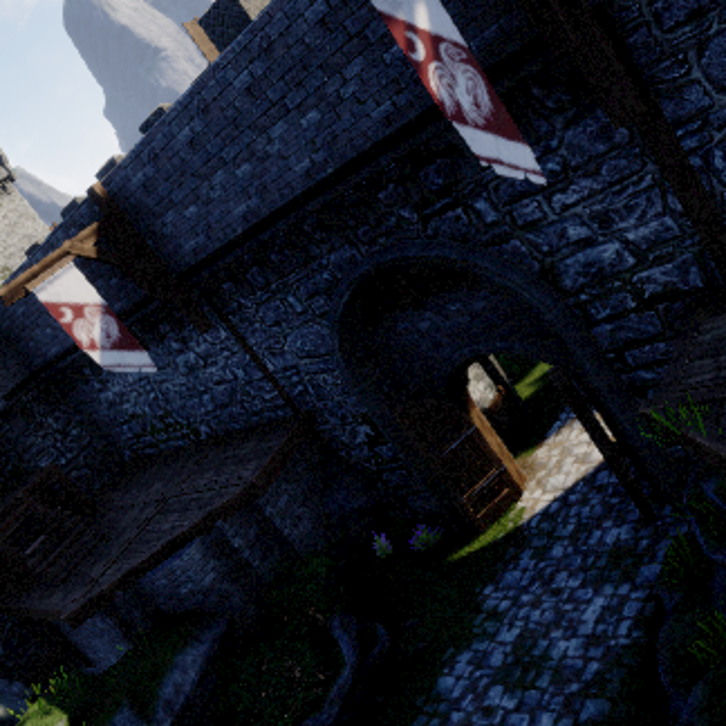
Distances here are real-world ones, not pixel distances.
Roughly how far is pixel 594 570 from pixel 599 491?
2224 mm

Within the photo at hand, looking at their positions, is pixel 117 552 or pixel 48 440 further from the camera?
pixel 48 440

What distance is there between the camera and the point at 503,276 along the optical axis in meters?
12.1

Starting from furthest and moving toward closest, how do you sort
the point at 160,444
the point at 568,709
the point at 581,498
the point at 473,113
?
the point at 160,444 > the point at 581,498 > the point at 568,709 > the point at 473,113

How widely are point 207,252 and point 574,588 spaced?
947 cm

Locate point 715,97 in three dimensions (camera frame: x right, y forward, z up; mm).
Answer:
(4182, 9346, 3204)

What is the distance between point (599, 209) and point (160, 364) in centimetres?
1229

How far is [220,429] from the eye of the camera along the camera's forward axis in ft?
64.2

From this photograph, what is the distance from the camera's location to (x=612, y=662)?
449 inches

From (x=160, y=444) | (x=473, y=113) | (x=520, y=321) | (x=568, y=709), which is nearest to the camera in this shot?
(x=473, y=113)

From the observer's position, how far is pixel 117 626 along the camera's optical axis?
16.2 meters

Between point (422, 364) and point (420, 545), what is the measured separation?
13.8 ft

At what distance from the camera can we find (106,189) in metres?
14.9

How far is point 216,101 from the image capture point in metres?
12.2

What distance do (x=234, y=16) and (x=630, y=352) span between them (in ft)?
36.5

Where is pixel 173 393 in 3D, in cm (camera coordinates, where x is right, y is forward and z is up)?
(-539, 1963, -86)

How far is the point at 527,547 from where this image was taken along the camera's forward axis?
15122 mm

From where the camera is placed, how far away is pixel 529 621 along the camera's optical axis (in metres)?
13.1

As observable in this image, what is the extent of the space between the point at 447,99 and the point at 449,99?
38 millimetres

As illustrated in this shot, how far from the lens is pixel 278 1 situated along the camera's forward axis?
10.5 meters

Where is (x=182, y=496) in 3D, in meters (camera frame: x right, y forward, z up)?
(-4.57, 17.50, -3.35)

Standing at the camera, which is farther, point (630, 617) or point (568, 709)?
point (630, 617)

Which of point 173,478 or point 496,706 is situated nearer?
point 496,706
